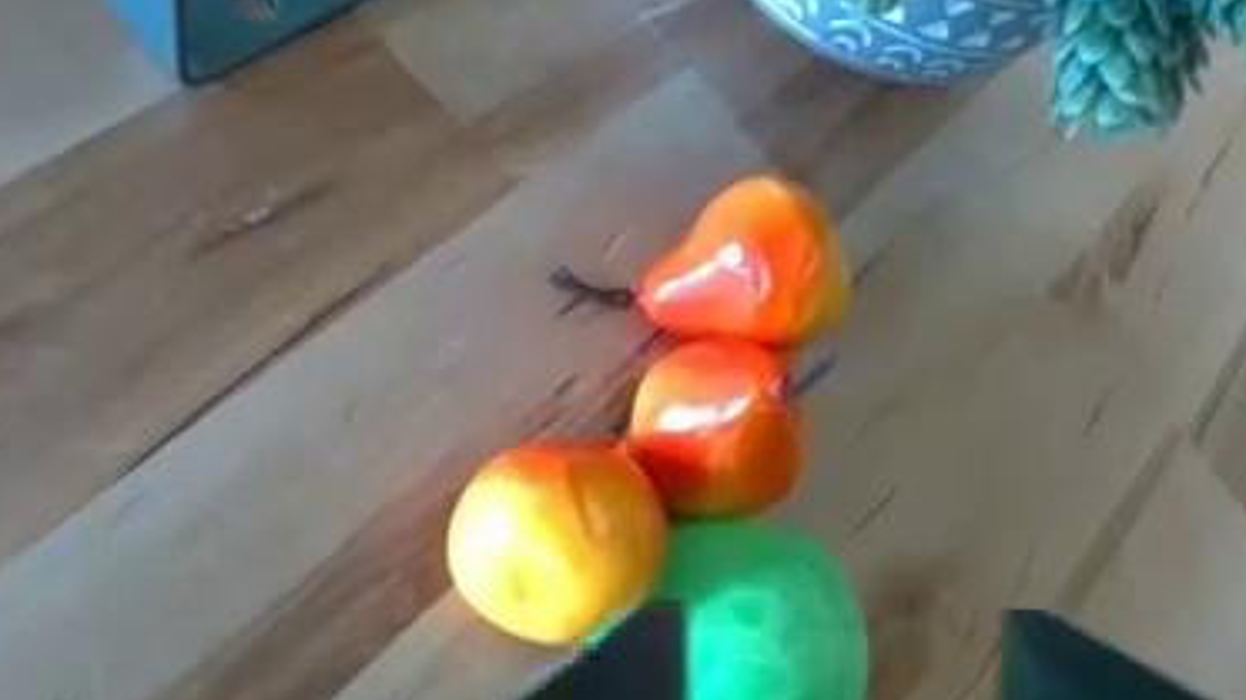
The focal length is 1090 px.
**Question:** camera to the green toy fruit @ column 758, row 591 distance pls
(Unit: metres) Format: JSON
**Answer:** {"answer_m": 0.173}

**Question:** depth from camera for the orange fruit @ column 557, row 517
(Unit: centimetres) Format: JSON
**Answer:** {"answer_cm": 15.7}

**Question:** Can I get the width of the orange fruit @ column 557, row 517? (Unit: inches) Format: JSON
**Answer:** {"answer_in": 1.3}

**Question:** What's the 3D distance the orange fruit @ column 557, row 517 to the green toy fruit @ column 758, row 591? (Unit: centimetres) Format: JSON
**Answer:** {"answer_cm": 3.5}

